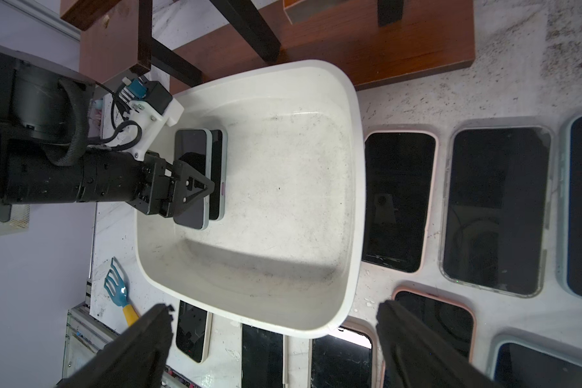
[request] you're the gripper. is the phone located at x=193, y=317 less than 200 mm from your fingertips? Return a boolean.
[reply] False
